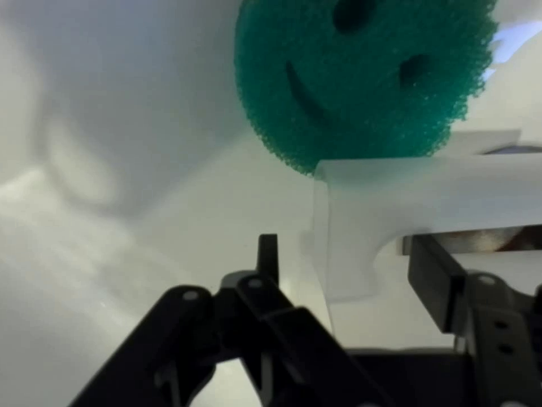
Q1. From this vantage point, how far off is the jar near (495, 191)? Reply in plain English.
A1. Its depth is about 155mm.

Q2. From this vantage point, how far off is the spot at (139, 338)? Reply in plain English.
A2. Its depth is about 98mm.

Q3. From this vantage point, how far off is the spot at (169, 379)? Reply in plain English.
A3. Its depth is about 93mm.

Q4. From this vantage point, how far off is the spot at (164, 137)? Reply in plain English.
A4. Its depth is about 195mm.

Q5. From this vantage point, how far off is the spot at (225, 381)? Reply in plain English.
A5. Its depth is about 285mm.

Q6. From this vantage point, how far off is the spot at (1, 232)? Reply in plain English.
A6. Its depth is about 214mm.

